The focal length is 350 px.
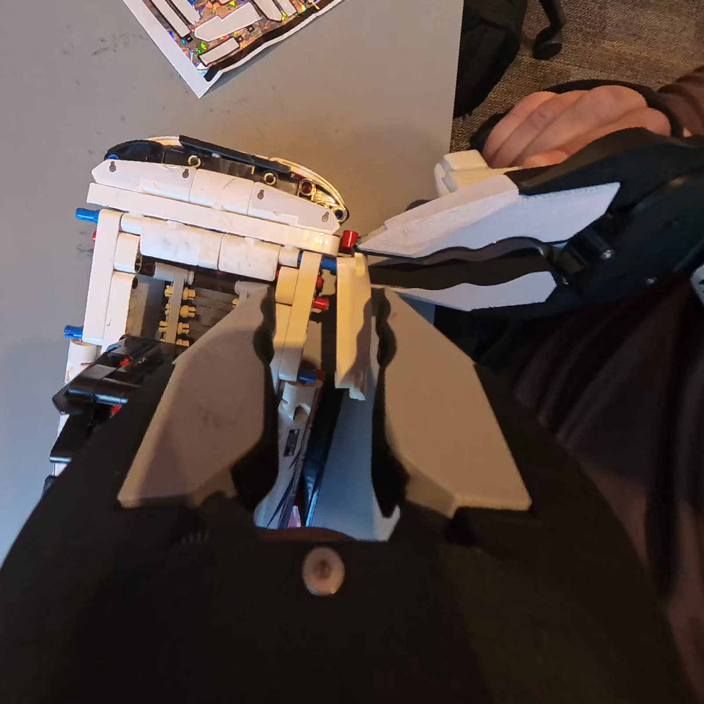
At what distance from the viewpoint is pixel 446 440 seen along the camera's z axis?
76 mm

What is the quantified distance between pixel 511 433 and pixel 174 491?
2.65 inches

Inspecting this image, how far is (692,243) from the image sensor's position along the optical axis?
170 millimetres

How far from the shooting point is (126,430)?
7.3 cm

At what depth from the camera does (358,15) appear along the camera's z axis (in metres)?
0.199

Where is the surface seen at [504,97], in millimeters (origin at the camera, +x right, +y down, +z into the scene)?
(399, -682, 916)

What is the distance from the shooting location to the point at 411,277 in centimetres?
16.3

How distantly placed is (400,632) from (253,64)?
257 mm

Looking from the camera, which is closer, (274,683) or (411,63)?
(274,683)

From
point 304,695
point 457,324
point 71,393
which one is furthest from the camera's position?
point 457,324

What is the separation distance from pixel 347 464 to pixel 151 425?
0.543ft

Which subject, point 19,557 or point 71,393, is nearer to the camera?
point 19,557

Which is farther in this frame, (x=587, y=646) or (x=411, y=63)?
(x=411, y=63)

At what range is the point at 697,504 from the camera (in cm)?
20.1

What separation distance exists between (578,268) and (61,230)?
0.887 ft

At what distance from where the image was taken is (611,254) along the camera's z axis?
166mm

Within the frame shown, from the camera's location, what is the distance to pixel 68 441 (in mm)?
107

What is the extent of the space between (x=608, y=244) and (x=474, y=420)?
135 millimetres

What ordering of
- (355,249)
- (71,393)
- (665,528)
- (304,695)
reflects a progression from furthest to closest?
1. (665,528)
2. (355,249)
3. (71,393)
4. (304,695)

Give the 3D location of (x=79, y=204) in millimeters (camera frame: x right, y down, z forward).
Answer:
(-152, -82, 179)

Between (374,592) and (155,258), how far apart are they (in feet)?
0.472

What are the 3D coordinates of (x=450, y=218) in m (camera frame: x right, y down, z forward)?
(0.039, -0.054, 0.140)

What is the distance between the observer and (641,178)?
139mm
